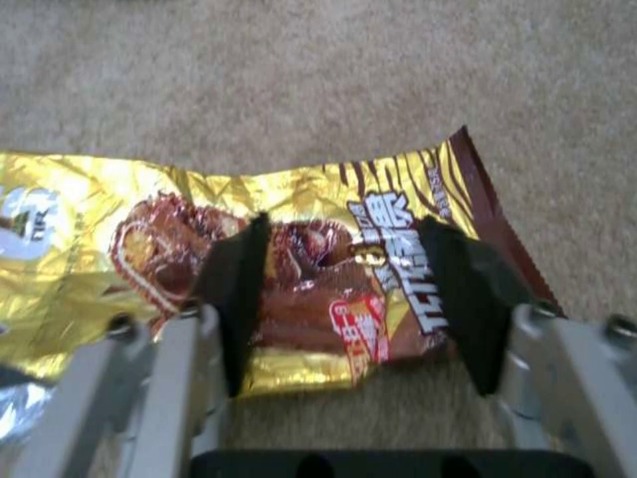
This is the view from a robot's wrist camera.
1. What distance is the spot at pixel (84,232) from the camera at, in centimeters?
12.2
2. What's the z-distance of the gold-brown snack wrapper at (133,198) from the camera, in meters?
0.127
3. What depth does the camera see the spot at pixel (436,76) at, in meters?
0.160
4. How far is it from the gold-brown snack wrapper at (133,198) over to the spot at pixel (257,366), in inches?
2.8
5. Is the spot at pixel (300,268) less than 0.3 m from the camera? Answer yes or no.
Yes.
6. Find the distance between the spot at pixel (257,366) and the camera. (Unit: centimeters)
10.4
